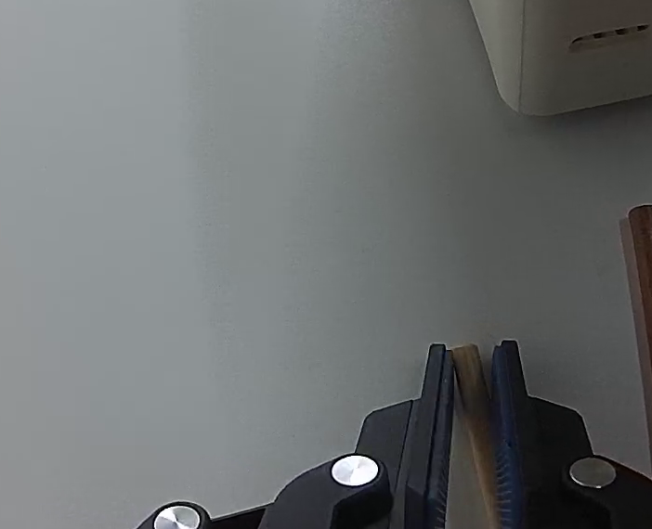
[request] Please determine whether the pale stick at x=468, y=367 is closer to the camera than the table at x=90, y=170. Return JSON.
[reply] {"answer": true}
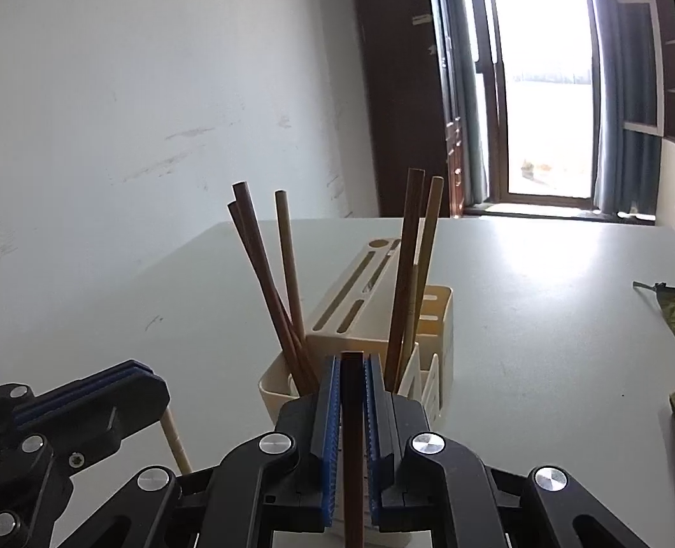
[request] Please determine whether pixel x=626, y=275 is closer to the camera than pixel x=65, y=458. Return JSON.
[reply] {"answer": false}
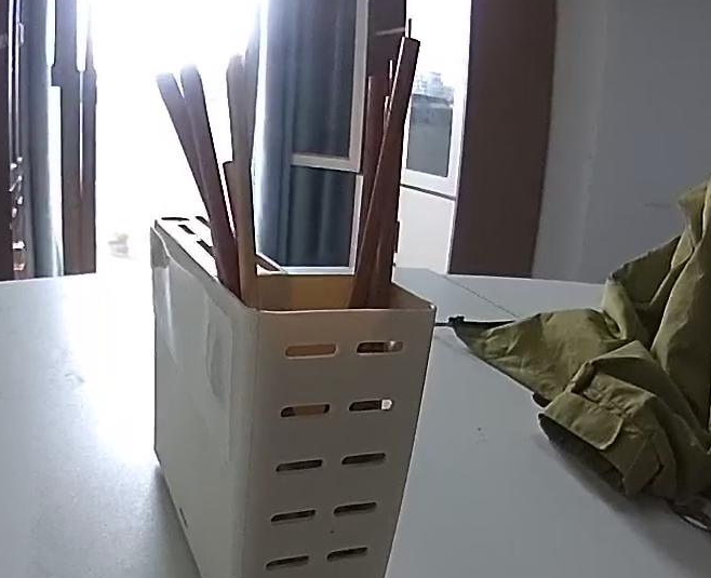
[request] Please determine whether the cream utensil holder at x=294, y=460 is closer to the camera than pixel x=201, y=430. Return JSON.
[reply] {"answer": true}
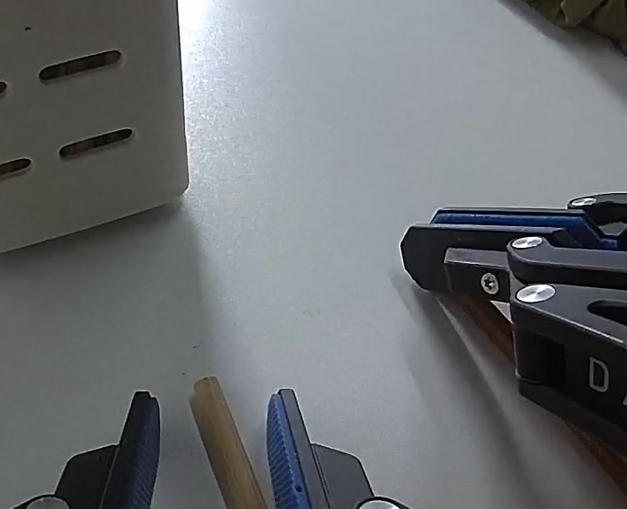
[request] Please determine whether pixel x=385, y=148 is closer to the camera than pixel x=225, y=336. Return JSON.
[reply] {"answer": false}
